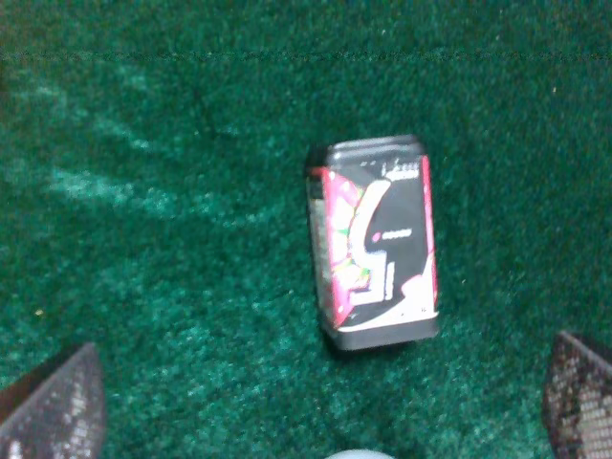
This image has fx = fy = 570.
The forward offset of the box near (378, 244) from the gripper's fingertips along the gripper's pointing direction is 3.9 inches.
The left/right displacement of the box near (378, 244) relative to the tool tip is 0.9 inches right.
